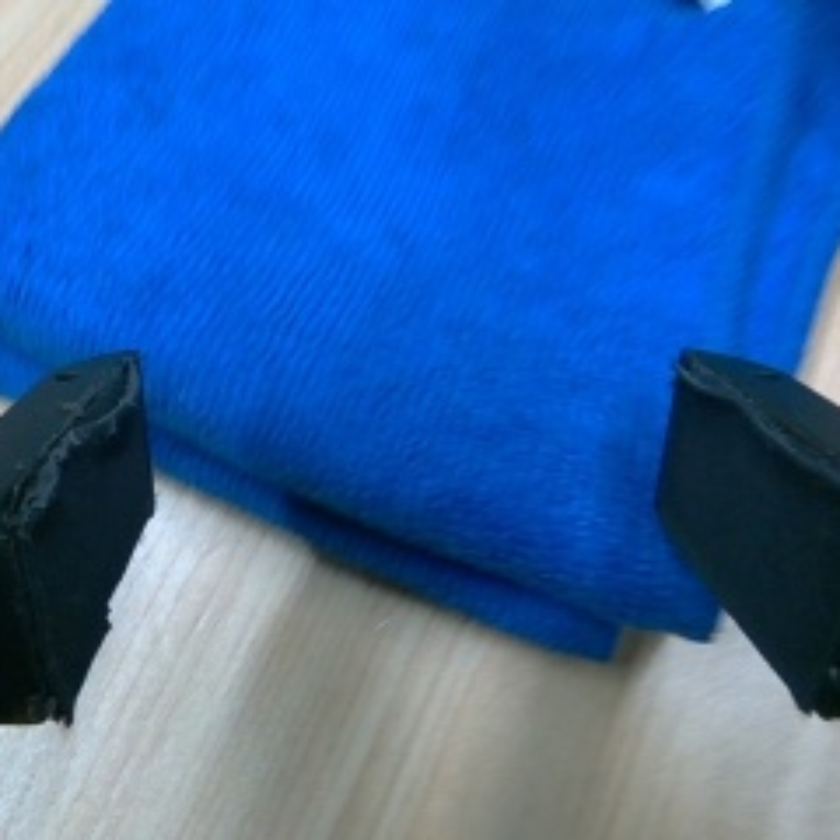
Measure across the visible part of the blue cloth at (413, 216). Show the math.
True size ≈ 15.9 cm
Opposite edges: (36, 88), (798, 348)
Size in pixels = √((798 − 36)² + (348 − 88)²) = 805 px
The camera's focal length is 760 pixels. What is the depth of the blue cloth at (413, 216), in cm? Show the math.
Depth = focal length × true size ÷ size in pixels = 760 × 15.9 ÷ 805 = 15.0 cm
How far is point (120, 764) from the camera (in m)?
0.12
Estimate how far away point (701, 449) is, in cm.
8.8
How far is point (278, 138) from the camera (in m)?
0.15
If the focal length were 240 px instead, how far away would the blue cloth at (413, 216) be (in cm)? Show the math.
Depth = focal length × true size ÷ size in pixels = 240 × 15.9 ÷ 805 = 4.7 cm
